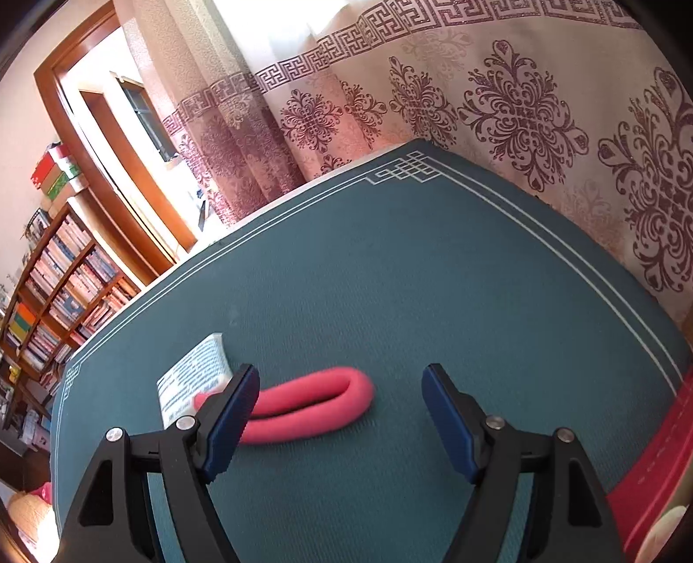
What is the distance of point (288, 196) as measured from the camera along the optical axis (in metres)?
0.338

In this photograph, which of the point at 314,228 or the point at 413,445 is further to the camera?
the point at 314,228

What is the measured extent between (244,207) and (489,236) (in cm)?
49.8

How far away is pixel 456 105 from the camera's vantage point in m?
0.215

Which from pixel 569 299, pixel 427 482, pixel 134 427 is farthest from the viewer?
pixel 134 427

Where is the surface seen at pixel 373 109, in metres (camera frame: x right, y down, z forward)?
(0.043, -0.267, 0.355)

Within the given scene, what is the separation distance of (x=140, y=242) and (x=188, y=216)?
57.14 inches

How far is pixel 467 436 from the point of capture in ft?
0.211

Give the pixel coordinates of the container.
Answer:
(652,472)

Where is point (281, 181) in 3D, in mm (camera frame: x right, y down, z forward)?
(-131, -207, 515)

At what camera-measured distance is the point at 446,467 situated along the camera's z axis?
10.1 centimetres

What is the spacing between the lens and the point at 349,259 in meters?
0.218

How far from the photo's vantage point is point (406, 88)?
0.858ft

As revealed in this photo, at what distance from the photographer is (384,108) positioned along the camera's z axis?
34.1 centimetres

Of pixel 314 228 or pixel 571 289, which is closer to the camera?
pixel 571 289

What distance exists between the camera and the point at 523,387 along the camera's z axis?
4.42 inches

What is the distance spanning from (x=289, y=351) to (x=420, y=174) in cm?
22.8

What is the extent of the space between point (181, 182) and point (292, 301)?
3399 millimetres
